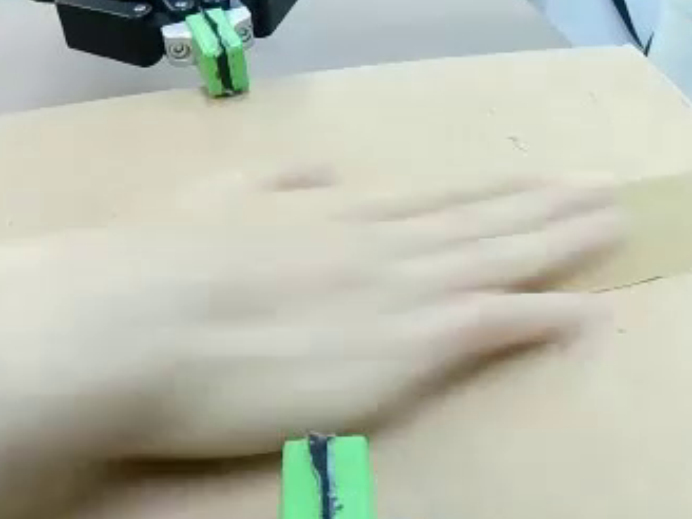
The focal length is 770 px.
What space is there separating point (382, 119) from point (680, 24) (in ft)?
1.617

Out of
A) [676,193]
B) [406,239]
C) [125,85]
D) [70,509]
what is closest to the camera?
[70,509]

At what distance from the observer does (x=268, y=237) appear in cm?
19.7

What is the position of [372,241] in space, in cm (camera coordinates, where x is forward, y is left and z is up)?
(20.8, -0.7, 0.5)

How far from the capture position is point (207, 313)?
0.174 m

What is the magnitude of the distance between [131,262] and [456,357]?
3.34 inches

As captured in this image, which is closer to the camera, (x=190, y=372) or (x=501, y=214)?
(x=190, y=372)

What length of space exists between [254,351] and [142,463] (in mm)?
39

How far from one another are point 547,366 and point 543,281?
0.032 m

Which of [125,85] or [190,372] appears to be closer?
[190,372]

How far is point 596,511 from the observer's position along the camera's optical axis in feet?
0.534

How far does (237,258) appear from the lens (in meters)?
0.186

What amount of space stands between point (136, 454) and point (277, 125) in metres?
0.159

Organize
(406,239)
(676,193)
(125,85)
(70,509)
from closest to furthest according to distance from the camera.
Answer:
(70,509) → (406,239) → (676,193) → (125,85)

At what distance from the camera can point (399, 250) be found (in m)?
0.209

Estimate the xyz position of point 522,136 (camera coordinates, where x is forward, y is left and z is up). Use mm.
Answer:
(283, -67, 47)

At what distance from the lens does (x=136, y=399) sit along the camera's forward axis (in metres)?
0.160

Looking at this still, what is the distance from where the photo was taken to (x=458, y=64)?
1.078 feet

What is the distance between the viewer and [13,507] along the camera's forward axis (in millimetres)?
155

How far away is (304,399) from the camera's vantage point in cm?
17.5

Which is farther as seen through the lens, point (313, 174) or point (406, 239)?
point (313, 174)

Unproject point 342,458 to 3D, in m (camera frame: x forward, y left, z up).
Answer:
(0.140, 0.000, -0.037)

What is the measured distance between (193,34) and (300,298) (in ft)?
0.546
